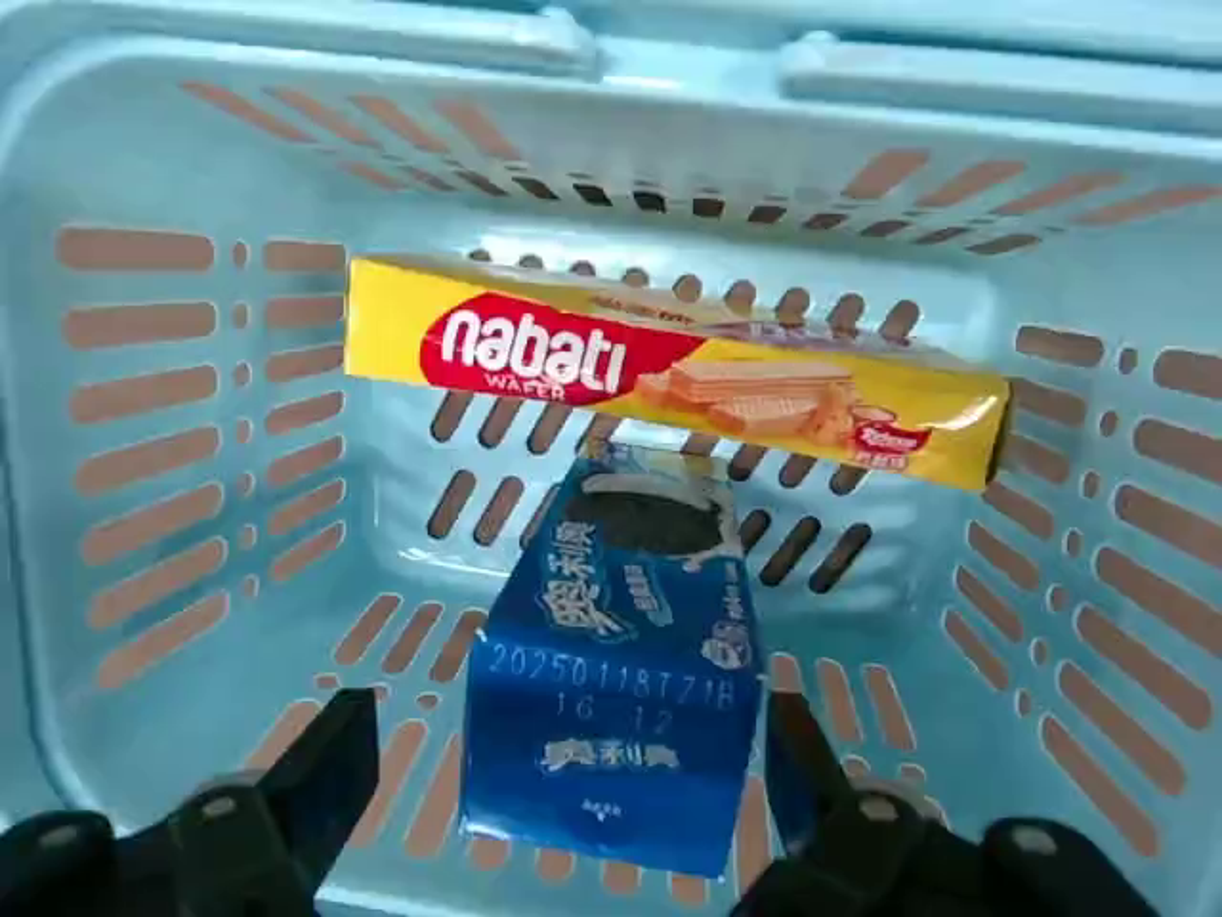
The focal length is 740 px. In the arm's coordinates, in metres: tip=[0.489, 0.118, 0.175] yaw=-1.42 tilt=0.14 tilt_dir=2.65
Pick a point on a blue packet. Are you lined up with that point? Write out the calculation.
Blue packet: at (619, 671)
Going straight down, the gripper lands at: (575, 709)
Offset right in the picture ≈ 0.009 m
Offset up in the picture ≈ 0.009 m
Picture right, in the arm's axes = (cos(yaw), sin(yaw)) = (cos(-1.42), sin(-1.42)) = (0.150, -0.989)
Picture up, in the arm's axes = (-sin(yaw), cos(yaw)) = (0.989, 0.150)
Move = offset right × picture right + offset up × picture up = 0.009 × (0.150, -0.989) + 0.009 × (0.989, 0.150) = (0.010, -0.008) m
New position = tip + move = (0.489, 0.118) + (0.010, -0.008) = (0.499, 0.110) m
Distance to move = √(0.010² + (-0.008)²) = 0.013 m
Lined up (within 0.02 m)? 0.013 < 0.02, so yes
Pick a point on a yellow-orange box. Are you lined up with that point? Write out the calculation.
Yellow-orange box: at (671, 371)
Going straight down, the gripper lands at: (575, 709)
Offset right in the picture ≈ 0.017 m
Offset up in the picture ≈ 0.062 m
Picture right, in the arm's axes = (cos(yaw), sin(yaw)) = (cos(-1.42), sin(-1.42)) = (0.150, -0.989)
Picture up, in the arm's axes = (-sin(yaw), cos(yaw)) = (0.989, 0.150)
Move = offset right × picture right + offset up × picture up = 0.017 × (0.150, -0.989) + 0.062 × (0.989, 0.150) = (0.064, -0.008) m
New position = tip + move = (0.489, 0.118) + (0.064, -0.008) = (0.553, 0.110) m
Distance to move = √(0.064² + (-0.008)²) = 0.064 m
Lined up (within 0.02 m)? 0.064 ≥ 0.02, so no
